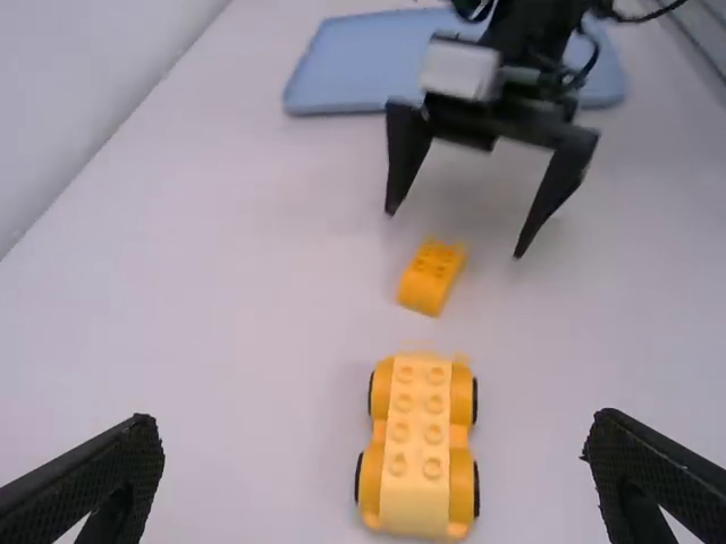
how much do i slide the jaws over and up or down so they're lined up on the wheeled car Lining the jaws up with the wheeled car requires a translation of 2.1 centimeters to the right and 9.4 centimeters down.
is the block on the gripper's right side yes
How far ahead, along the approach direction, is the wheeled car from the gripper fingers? The gripper's remaining advance to be level with the wheeled car is 8.4 centimeters.
